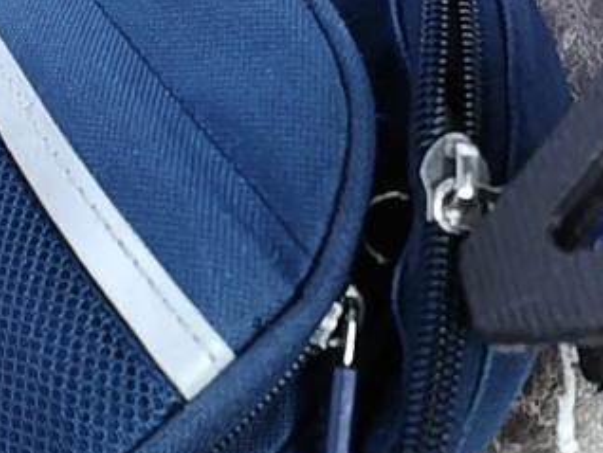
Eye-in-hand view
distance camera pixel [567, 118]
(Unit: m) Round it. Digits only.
0.07
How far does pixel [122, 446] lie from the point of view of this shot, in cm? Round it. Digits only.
8
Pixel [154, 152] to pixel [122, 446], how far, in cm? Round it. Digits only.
4
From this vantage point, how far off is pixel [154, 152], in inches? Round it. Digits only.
4
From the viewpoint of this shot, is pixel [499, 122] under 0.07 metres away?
No
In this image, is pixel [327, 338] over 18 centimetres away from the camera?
No
